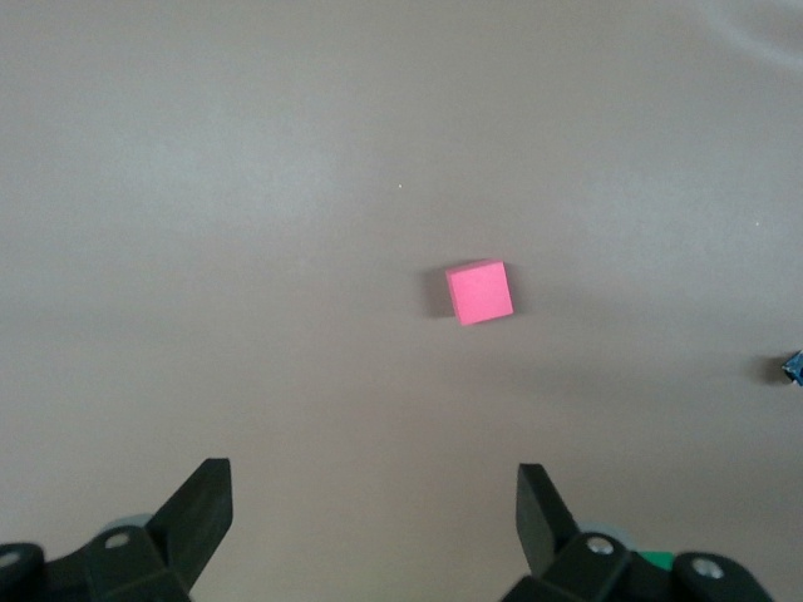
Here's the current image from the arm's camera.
end effector to the red cube located at (479, 291) axial ... 15.0 inches.
the red cube located at (479, 291) horizontal side vs hand ... Right.
